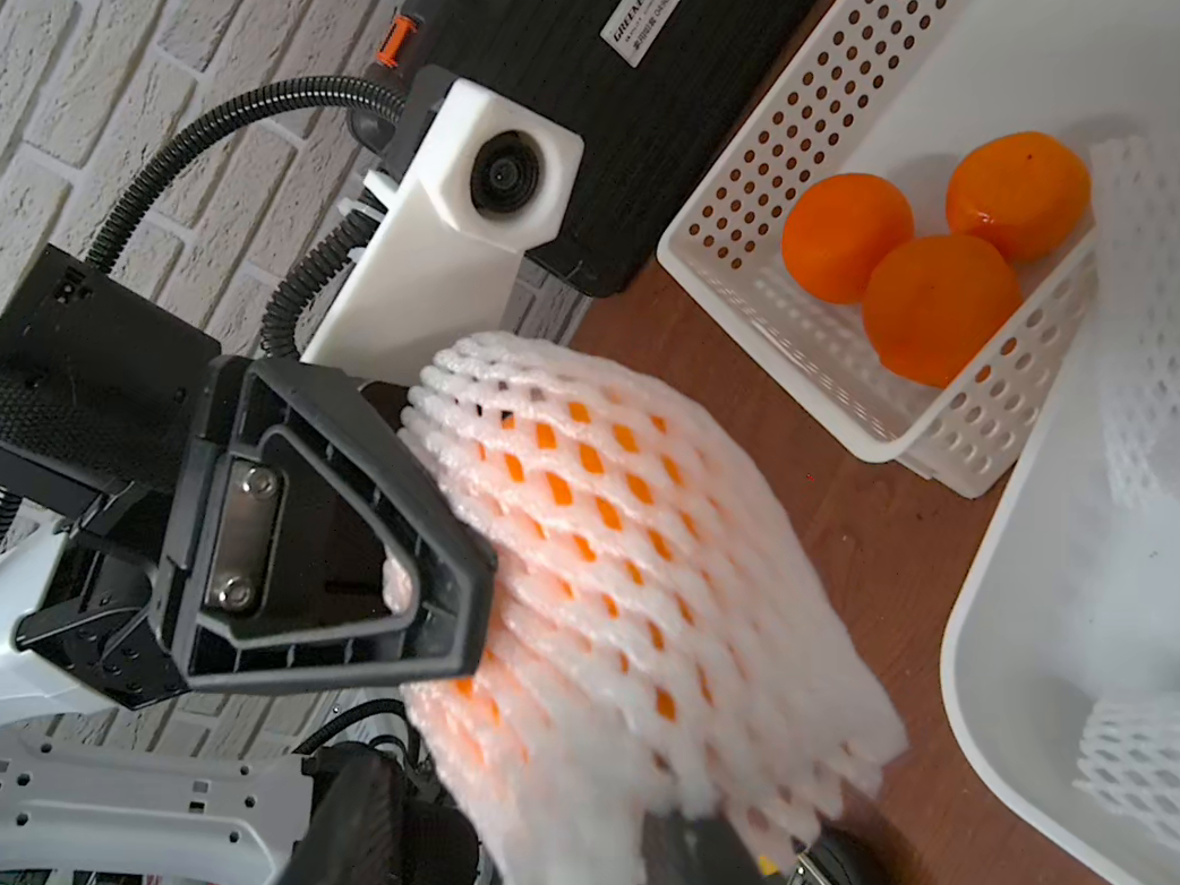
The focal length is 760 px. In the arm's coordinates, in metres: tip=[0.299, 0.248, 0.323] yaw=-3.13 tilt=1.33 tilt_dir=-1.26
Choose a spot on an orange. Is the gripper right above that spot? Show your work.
Orange: at (848, 223)
Going straight down, the gripper lands at: (580, 812)
Gap right in the picture ~ -0.017 m (measured in the arm's xy plane; from this camera angle, the point appears right of the landing spot)
Gap up in the picture ~ 0.322 m
Picture right, in the arm's axes = (cos(yaw), sin(yaw)) = (cos(-3.13), sin(-3.13)) = (-1.000, -0.012)
Picture up, in the arm's axes = (-sin(yaw), cos(yaw)) = (0.012, -1.000)
Move = gap right * picture right + gap up * picture up = -0.017 * (-1.000, -0.012) + 0.322 * (0.012, -1.000) = (0.021, -0.322) m
New position = tip + move = (0.299, 0.248) + (0.021, -0.322) = (0.320, -0.074) m
Distance to move = sqrt(0.021**2 + (-0.322)**2) = 0.323 m
Lined up (within 0.02 m)? 0.323 >= 0.02, so no
